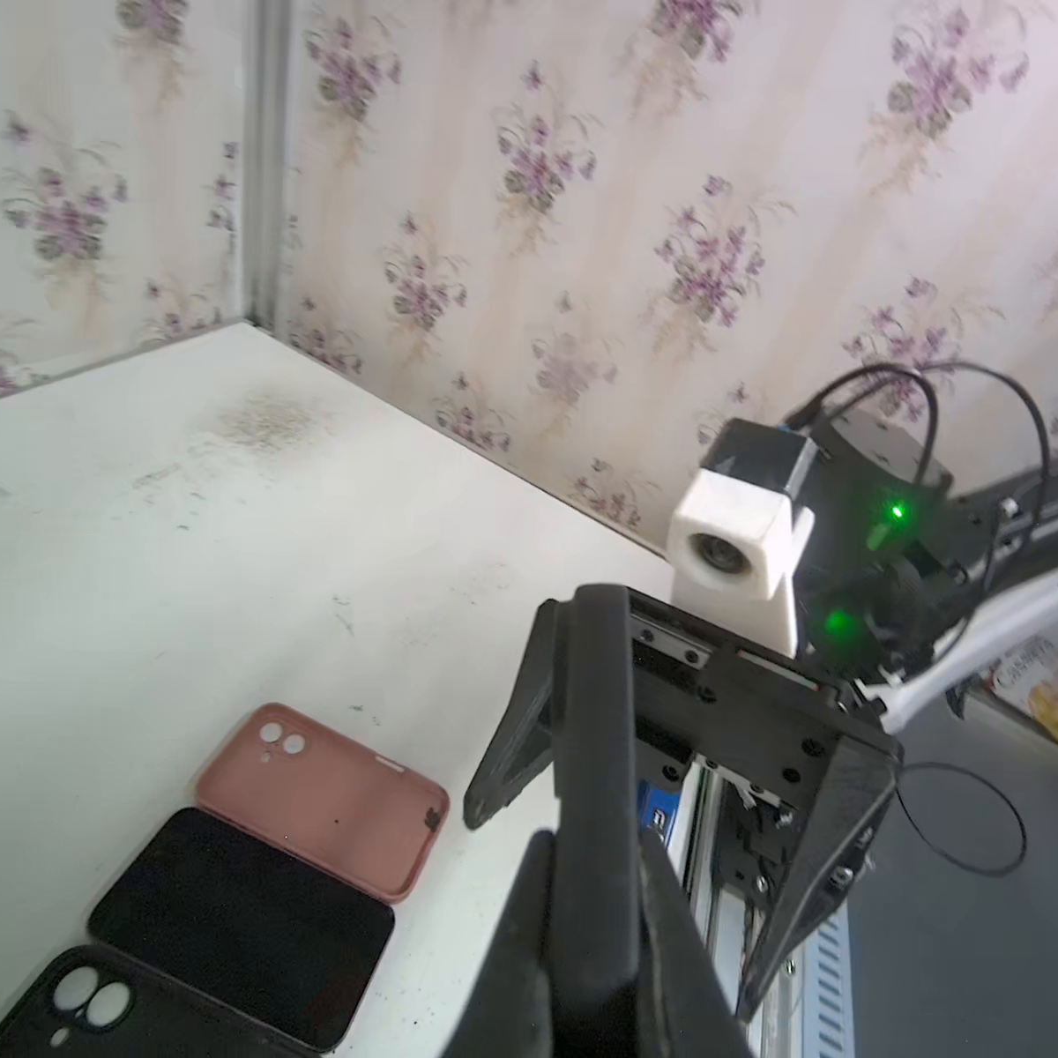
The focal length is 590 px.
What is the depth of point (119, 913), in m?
0.32
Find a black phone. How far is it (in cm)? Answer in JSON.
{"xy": [244, 916], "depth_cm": 33.6}
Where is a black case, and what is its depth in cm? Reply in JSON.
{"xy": [101, 1008], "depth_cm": 29.4}
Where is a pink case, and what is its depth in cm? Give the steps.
Pixel: (322, 799)
Edge pixels: (222, 746), (430, 852)
Span in pixels = √((430 − 222)² + (852 − 746)²) = 233 px
Actual span ≈ 15.4 cm
Distance = focal length × actual span / span in pixels = 590 × 15.4 / 233 = 39.0 cm
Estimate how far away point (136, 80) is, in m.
0.58
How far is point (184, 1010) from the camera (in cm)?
30.2
